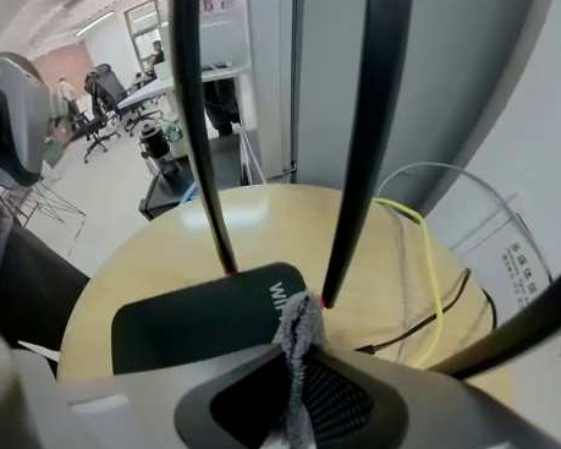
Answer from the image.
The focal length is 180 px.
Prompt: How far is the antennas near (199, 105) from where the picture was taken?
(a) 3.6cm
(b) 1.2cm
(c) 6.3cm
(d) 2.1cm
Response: (c) 6.3cm

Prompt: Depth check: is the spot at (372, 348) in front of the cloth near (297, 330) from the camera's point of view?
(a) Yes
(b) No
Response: (b) No

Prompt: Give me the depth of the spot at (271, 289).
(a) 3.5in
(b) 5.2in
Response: (b) 5.2in

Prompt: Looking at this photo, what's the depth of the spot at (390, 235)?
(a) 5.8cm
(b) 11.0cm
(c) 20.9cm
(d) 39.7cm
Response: (c) 20.9cm

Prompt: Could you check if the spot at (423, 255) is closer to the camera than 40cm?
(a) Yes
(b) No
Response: (a) Yes

